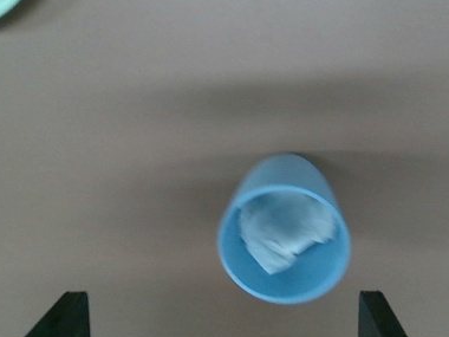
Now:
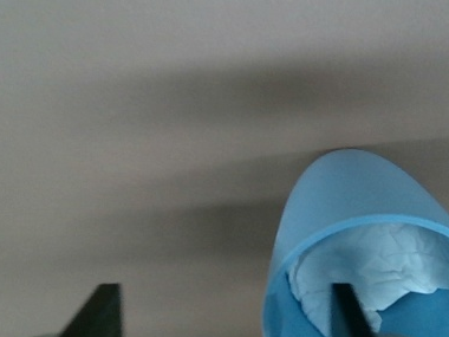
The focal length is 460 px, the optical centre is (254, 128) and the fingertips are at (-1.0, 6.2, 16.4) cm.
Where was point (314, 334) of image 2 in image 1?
[254, 261]
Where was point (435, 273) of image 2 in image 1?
[328, 231]
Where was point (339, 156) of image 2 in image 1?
[280, 157]
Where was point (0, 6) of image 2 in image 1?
[68, 45]
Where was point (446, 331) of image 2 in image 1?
[322, 268]
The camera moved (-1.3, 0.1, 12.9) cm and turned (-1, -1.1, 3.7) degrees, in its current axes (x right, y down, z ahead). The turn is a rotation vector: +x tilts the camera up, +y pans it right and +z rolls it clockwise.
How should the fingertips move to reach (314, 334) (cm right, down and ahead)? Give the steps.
Match in image 1: (254, 261)
Lens distortion: small
With the camera's turn undone = (254, 261) rotated by (1, 1.1, -3.7) degrees = (271, 252)
Shift in y = 252 - 334 = -82 px
Pixels from centre = 252 - 128 = 124 px
Depth = (focal length * move down - pixels from centre * move ahead) / shift = (460 * 0.1 - 124 * 12.9) / (-82) = (46 - 1599.6) / (-82) = -1553.6 / (-82) = 18.9 cm
Right of the camera = (x - centre x) * depth / focal length = (314 - 254) * 18.9 / 460 = 2.5 cm
Down from the camera = (y - centre y) * depth / focal length = (334 - 128) * 18.9 / 460 = 8.5 cm
From the fingertips = (right, down, depth) - fingertips = (2.5, 8.5, 18.9) - (-1.0, 6.2, 16.4) = (3.5, 2.3, 2.5) cm
Between the fingers? no
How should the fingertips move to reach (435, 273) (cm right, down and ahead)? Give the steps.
Match in image 1: (328, 231)
Lens distortion: small
With the camera's turn undone = (328, 231) rotated by (1, 1.1, -3.7) degrees = (343, 218)
Shift in x = 343 - 435 = -92 px
Pixels from centre = 343 - 254 = 89 px
Depth = (focal length * move right - pixels from centre * move ahead) / shift = (460 * (-1.3) - 89 * 12.9) / (-92) = (-598 - 1148.1) / (-92) = -1746.1 / (-92) = 19.0 cm
Right of the camera ~ 7.6 cm
Down from the camera ~ 6.1 cm
From the fingertips = (right, down, depth) - fingertips = (7.6, 6.1, 19.0) - (-1.0, 6.2, 16.4) = (8.6, -0.1, 2.6) cm
Between the fingers? no
